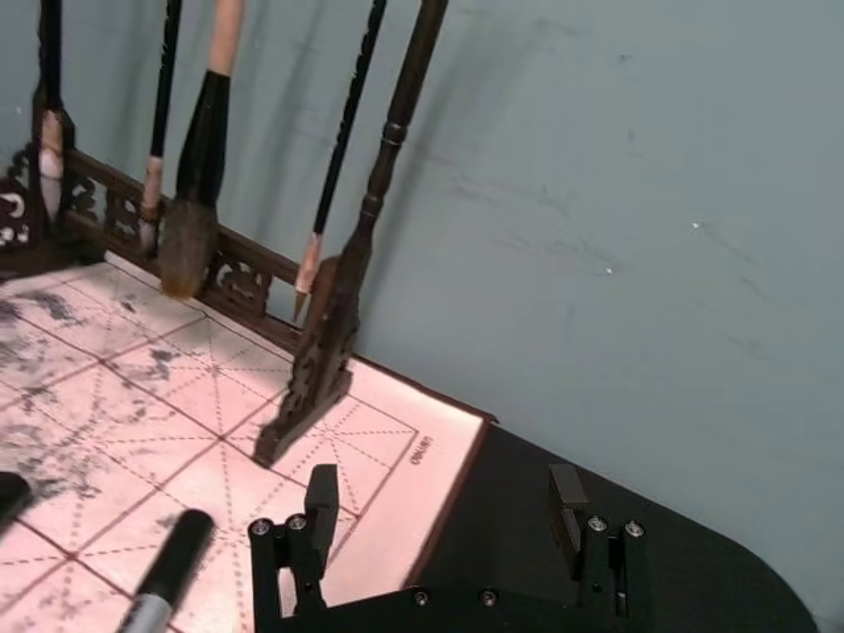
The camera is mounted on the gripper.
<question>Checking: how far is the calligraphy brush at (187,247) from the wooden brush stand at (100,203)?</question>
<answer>174 mm.</answer>
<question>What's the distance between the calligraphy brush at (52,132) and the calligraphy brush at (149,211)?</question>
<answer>84 mm.</answer>
